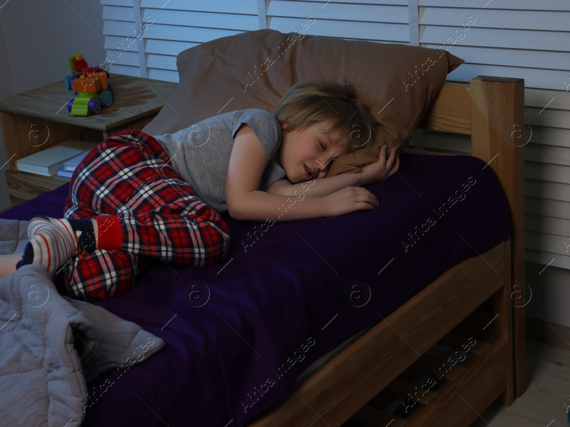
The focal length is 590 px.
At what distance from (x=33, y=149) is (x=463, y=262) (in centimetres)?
150

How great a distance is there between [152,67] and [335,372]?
165 cm

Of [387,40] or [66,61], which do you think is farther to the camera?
[66,61]

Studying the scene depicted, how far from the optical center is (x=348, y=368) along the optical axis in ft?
3.38

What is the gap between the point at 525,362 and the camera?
161 centimetres

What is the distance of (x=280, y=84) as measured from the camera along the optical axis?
4.98 feet

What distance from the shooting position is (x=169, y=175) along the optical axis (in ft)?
3.97

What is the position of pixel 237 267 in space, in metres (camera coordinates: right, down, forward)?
(-0.08, 0.10, 1.04)

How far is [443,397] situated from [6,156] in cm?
243

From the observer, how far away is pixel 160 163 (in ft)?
4.05

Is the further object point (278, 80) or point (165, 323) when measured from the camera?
point (278, 80)

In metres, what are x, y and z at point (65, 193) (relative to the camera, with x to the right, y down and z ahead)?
(-0.54, -0.05, 1.45)

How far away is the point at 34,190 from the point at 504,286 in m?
1.45

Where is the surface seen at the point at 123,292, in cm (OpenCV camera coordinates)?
(-27, 13, 99)

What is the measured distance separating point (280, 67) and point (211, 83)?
203 millimetres

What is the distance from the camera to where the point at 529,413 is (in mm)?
1516

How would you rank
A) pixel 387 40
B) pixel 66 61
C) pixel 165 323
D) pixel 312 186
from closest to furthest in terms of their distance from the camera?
pixel 165 323 < pixel 312 186 < pixel 387 40 < pixel 66 61

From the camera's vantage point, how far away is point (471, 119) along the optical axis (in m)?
1.41

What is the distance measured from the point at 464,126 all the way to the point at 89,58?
1764 mm

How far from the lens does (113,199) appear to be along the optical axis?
1.16 metres

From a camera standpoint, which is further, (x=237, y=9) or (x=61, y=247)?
(x=237, y=9)

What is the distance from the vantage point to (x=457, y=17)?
156 centimetres

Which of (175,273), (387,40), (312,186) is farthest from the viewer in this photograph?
(387,40)
